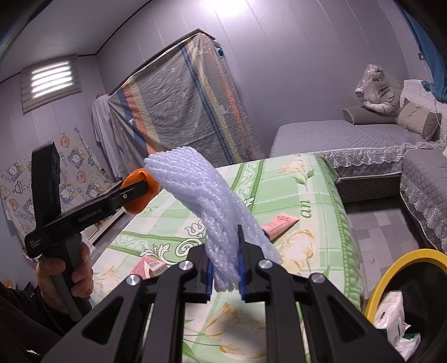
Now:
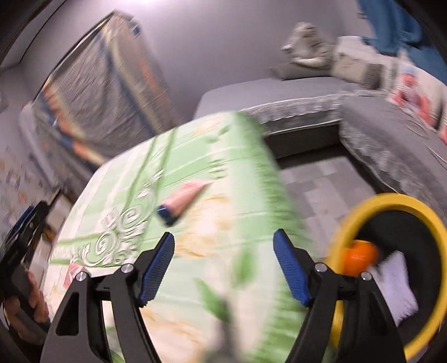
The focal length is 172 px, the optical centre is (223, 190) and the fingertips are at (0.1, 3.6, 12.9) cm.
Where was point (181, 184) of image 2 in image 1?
[274, 215]
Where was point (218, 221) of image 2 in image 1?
[304, 250]
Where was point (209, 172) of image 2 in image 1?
[298, 210]
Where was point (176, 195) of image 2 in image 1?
[272, 224]
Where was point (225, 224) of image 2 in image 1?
[309, 254]
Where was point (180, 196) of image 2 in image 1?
[275, 226]
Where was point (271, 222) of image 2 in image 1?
[344, 258]
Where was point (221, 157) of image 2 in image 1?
[308, 199]
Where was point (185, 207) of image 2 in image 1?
[279, 235]
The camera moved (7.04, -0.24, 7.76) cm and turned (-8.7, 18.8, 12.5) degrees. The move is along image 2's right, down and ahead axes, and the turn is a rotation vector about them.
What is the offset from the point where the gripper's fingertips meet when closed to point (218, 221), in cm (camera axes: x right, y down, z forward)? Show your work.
In image 1: (304, 250)
Lens distortion: too large to triangulate
Depth by eye ≈ 23.1 cm
Right of the camera = (x − centre x) × depth / focal length = (218 − 223) × 23.1 / 172 = -0.7 cm
Down from the camera = (y − centre y) × depth / focal length = (221 − 190) × 23.1 / 172 = 4.2 cm
Offset = (right, down, depth) − fingertips = (-0.7, 4.2, 23.1) − (0.1, 3.6, 12.9) = (-0.8, 0.6, 10.2) cm
Would the fingertips close on that exact spot? no
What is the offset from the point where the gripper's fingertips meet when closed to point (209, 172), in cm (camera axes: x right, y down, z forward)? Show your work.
In image 1: (298, 210)
Lens distortion: too large to triangulate
Depth by eye ≈ 31.9 cm
Right of the camera = (x − centre x) × depth / focal length = (209 − 223) × 31.9 / 172 = -2.6 cm
Down from the camera = (y − centre y) × depth / focal length = (172 − 190) × 31.9 / 172 = -3.3 cm
Offset = (right, down, depth) − fingertips = (-2.6, -3.3, 31.9) − (0.1, 3.6, 12.9) = (-2.7, -6.9, 19.0) cm
Would the fingertips close on that exact spot? no
